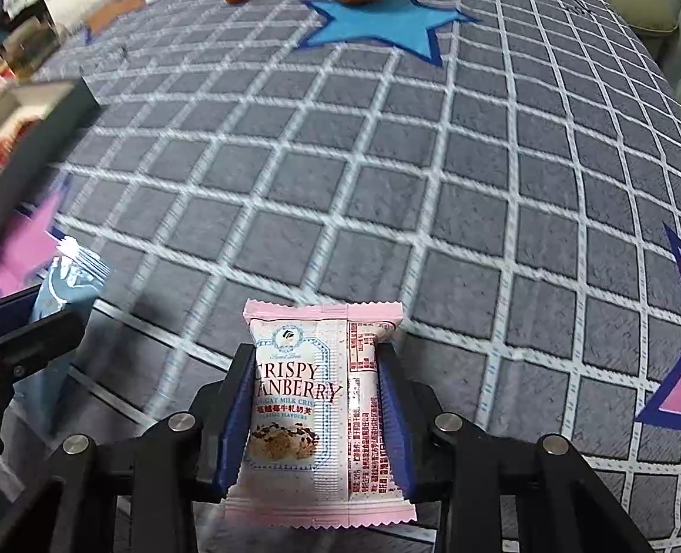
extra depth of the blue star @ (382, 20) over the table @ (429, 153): 6.7 centimetres
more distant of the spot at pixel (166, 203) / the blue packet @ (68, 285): the spot at pixel (166, 203)
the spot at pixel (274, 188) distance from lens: 17.9 centimetres
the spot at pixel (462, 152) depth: 18.2 centimetres
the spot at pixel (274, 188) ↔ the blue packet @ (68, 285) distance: 11.2 centimetres
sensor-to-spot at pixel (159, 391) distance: 13.8 centimetres
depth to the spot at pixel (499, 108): 19.6 centimetres
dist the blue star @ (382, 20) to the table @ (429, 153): 16.4 centimetres
